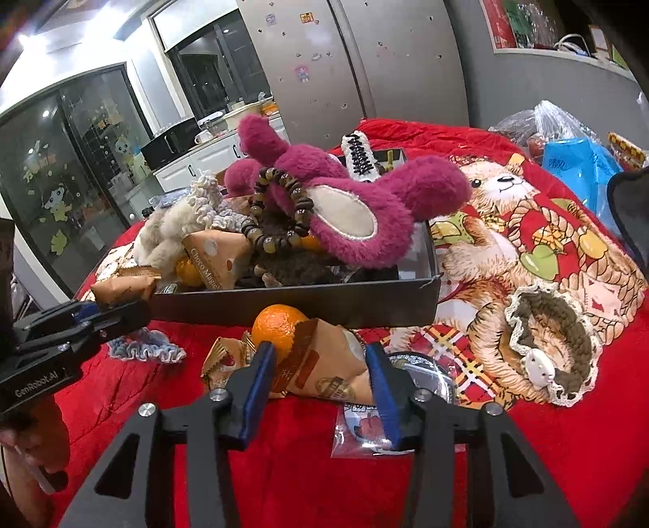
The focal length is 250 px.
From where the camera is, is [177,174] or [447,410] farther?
[177,174]

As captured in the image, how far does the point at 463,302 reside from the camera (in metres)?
0.14

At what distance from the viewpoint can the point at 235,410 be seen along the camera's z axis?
7.2 centimetres

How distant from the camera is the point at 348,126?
3.252 feet

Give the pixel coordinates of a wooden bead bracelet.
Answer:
(280,211)

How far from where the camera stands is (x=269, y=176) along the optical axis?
16.4cm

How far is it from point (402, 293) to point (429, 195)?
5.7 centimetres

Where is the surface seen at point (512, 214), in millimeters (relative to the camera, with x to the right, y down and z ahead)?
(172, -58, 167)

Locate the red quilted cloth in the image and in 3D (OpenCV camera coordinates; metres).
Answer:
(284, 467), at (-0.018, 0.096, 0.101)

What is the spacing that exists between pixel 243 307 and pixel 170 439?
4.12 inches

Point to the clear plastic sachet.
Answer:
(361, 431)

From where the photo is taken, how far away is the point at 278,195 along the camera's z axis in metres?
0.17

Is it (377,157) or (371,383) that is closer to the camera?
(371,383)

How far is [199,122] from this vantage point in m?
1.62

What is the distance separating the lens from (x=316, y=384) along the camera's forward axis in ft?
0.39

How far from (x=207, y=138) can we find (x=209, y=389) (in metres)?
1.99

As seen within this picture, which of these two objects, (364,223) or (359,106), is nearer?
(364,223)

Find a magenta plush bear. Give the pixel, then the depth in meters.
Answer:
(357, 211), 0.135 meters

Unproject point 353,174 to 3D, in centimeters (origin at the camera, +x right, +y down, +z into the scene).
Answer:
(2.9, -9.1, 19.9)

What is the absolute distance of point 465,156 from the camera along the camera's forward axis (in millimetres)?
252

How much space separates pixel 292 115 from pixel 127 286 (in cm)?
115.9
